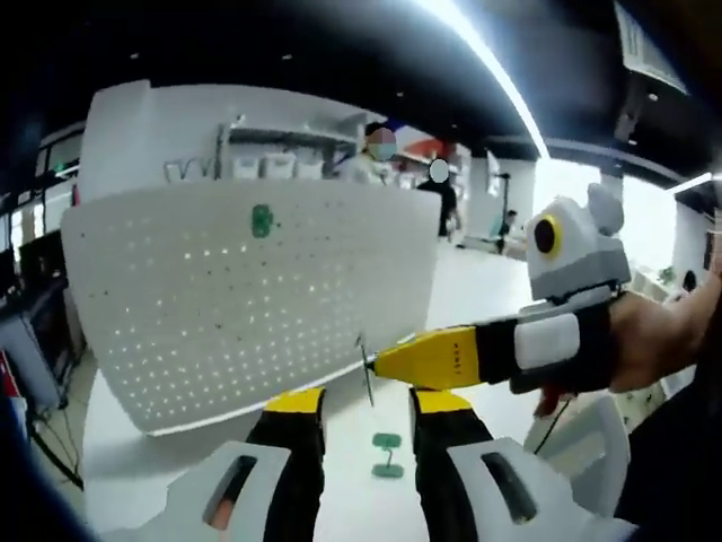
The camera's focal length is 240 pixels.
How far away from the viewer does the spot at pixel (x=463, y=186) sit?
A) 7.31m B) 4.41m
B

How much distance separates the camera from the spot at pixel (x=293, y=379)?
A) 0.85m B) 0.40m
B

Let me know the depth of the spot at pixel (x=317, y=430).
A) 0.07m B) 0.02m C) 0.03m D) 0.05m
A

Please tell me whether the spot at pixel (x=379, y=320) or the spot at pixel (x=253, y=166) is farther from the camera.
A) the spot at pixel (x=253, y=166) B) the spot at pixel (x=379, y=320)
A

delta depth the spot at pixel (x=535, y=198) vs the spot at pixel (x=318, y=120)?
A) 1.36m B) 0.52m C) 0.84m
A

